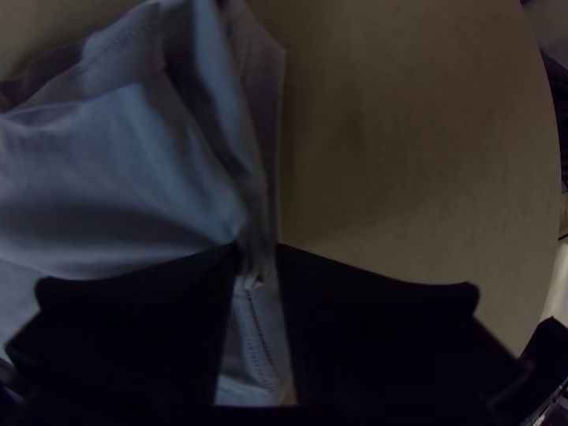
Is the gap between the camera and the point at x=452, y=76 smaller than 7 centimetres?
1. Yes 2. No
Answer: 2
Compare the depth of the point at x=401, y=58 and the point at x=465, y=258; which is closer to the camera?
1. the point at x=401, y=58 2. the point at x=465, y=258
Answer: 1
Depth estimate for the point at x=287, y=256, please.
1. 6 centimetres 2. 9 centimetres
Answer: 2
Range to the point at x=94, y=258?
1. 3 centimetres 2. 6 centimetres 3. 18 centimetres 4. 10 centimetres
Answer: 4
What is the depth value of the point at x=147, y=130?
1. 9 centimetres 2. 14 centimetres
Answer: 1
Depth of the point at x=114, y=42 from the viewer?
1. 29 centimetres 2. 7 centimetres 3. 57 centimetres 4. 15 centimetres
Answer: 2
